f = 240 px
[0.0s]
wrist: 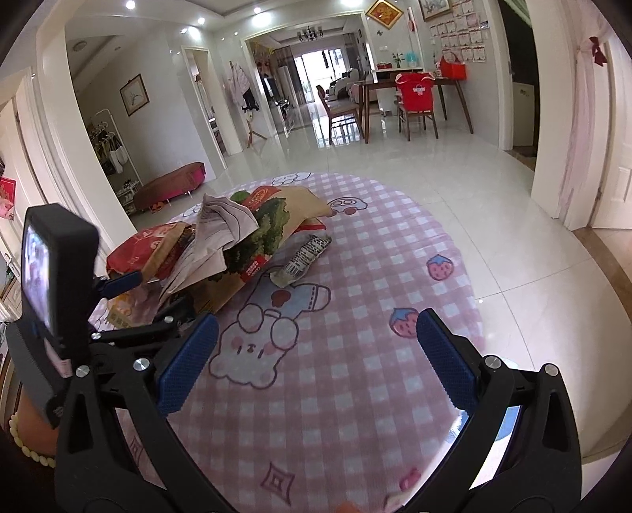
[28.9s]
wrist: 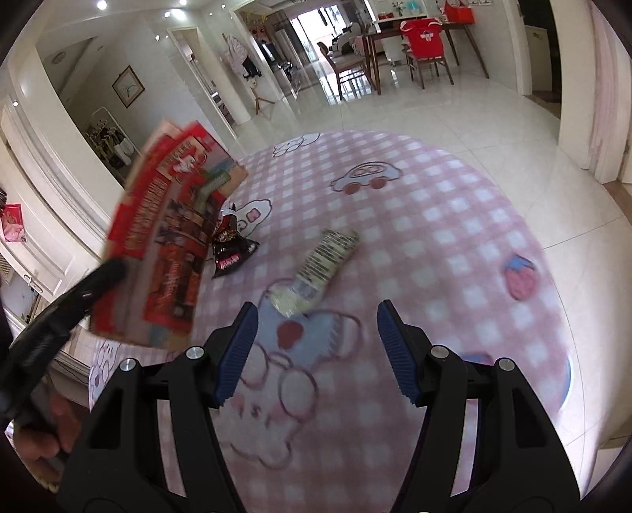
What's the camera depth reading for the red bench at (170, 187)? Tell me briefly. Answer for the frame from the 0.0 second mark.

Its depth is about 2.64 m.

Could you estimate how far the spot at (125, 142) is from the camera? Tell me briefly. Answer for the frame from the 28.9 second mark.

The spot at (125, 142) sits about 2.39 m away.

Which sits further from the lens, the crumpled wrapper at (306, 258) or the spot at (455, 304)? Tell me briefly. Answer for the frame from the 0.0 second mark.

Farther: the crumpled wrapper at (306, 258)

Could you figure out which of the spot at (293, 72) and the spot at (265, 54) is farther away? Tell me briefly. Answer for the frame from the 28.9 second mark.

I'd go with the spot at (293, 72).

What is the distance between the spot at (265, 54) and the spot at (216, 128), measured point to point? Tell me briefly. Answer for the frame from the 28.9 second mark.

2.01 m

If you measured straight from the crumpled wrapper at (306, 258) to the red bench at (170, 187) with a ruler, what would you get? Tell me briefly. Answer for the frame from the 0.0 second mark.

Estimated: 3.13 m.

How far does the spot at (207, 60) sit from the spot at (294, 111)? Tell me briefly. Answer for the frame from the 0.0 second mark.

2.20 m or so.

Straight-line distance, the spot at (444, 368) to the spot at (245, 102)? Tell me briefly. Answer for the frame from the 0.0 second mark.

It's about 4.38 m.

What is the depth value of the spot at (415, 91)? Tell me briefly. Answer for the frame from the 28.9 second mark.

1.99 m or so.

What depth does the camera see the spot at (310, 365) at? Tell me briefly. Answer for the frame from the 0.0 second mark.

Depth: 0.14 m.

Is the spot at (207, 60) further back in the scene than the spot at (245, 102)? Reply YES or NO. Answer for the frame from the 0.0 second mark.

NO.

